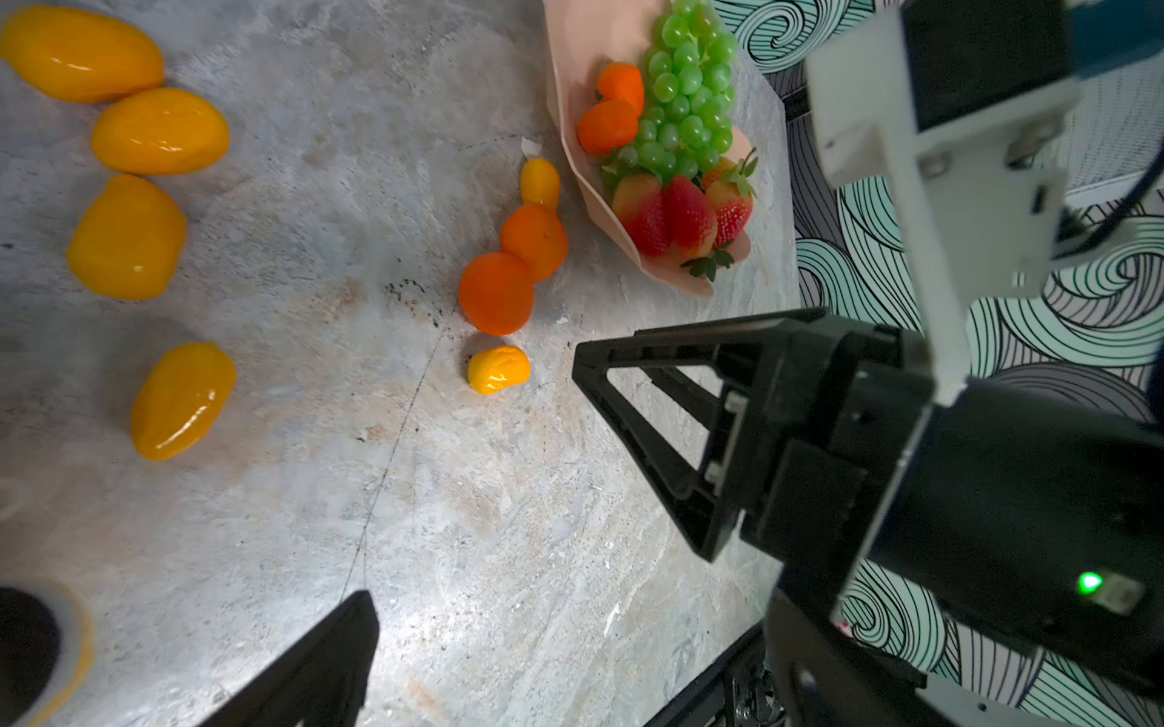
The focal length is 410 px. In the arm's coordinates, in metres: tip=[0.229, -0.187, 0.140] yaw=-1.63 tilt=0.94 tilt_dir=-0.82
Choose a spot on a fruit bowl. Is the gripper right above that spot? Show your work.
Fruit bowl: at (596, 31)
Spot straight below the gripper: (368, 526)
Offset right in the picture ≈ 0.127 m
Offset up in the picture ≈ 0.321 m
Picture right, in the arm's axes = (cos(yaw), sin(yaw)) = (cos(-1.63), sin(-1.63)) = (-0.059, -0.998)
Picture up, in the arm's axes = (-sin(yaw), cos(yaw)) = (0.998, -0.059)
Move = offset right × picture right + offset up × picture up = 0.127 × (-0.059, -0.998) + 0.321 × (0.998, -0.059) = (0.313, -0.146) m
Goal = tip + move = (0.229, -0.187) + (0.313, -0.146) = (0.542, -0.333) m
Distance to move = √(0.313² + (-0.146)²) = 0.345 m
Lined up (within 0.02 m)? 0.345 ≥ 0.02, so no
